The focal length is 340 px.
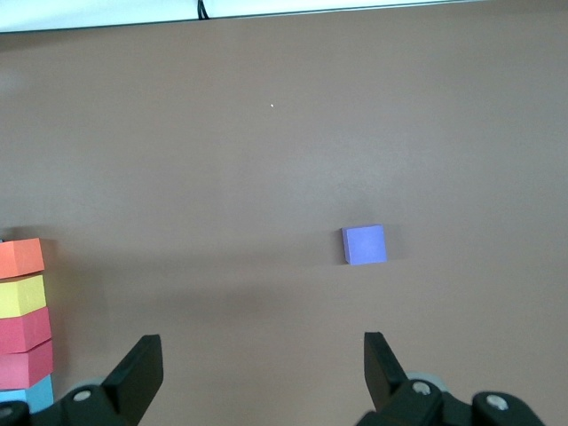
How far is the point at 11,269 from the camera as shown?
57.2 cm

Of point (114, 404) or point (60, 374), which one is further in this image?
point (60, 374)

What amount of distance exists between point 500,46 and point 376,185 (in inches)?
12.97

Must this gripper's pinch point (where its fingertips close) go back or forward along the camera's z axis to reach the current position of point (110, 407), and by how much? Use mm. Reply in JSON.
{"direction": "back", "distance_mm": 67}

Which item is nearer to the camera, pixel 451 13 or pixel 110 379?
pixel 110 379

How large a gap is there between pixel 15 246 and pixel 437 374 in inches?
30.40

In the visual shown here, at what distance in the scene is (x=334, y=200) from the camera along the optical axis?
61.9 centimetres

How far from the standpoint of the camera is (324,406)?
0.626 metres

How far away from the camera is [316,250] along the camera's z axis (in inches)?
24.48

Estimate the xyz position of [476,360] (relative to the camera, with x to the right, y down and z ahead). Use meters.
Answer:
(0.344, 0.265, 0.617)

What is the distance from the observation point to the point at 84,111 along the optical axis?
62.9 cm

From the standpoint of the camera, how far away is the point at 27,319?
1.937ft

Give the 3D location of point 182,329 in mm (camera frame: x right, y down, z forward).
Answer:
(-191, 213, 630)

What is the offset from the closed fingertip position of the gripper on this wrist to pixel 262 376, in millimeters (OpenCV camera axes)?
(-33, 239, 465)

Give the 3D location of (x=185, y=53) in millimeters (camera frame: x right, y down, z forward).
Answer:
(-183, -293, 622)

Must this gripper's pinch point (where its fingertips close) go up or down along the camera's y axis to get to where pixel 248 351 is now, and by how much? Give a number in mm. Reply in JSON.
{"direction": "down", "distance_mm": 193}

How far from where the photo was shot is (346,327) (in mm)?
623

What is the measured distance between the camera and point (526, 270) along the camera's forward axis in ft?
2.005

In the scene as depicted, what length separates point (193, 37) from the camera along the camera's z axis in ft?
2.038

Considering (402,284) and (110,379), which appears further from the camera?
(402,284)

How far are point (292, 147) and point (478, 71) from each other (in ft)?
1.177

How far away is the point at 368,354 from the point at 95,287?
630 millimetres

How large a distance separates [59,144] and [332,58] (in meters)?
0.526

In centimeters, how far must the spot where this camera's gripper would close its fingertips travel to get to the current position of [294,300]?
47.1

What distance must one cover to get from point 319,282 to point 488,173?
0.360 metres
